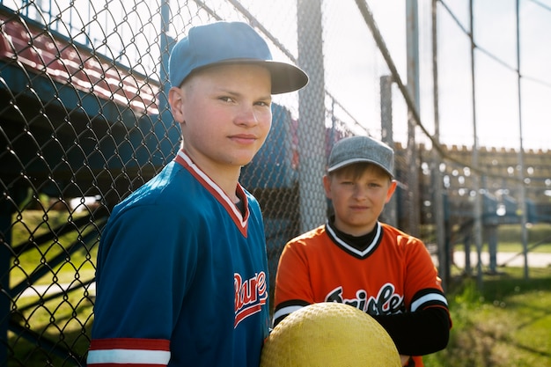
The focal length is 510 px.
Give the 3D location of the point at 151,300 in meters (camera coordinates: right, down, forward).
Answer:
(-0.26, 0.24, 1.05)

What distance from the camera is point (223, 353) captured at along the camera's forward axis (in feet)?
4.07

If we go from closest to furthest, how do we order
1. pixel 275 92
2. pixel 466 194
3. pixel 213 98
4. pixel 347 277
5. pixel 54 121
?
pixel 213 98
pixel 275 92
pixel 347 277
pixel 54 121
pixel 466 194

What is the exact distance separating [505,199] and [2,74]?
47.6 feet

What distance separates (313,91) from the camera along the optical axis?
126 inches

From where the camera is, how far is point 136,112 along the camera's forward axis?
3.59 meters

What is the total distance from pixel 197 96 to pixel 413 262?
1.41 m

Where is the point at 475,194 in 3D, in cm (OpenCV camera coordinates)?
(410, 23, 1034)

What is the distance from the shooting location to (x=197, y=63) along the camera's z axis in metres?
1.35

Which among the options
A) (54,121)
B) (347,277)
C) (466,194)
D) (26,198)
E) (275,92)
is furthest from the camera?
(466,194)

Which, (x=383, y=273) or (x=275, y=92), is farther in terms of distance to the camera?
(x=383, y=273)

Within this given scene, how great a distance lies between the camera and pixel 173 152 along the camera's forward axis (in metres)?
2.12

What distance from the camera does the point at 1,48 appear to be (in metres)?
2.56

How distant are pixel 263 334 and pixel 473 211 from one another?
13074 mm

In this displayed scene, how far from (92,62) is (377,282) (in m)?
2.47

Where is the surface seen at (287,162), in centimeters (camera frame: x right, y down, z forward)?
(10, -17, 409)

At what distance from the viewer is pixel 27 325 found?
5.18 feet

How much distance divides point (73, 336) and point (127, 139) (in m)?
5.32

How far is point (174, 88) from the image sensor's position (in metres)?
1.42

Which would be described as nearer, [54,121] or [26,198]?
[54,121]

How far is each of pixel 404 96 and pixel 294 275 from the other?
3.00 meters

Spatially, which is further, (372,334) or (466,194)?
(466,194)

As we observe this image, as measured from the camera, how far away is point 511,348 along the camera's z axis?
5281 millimetres
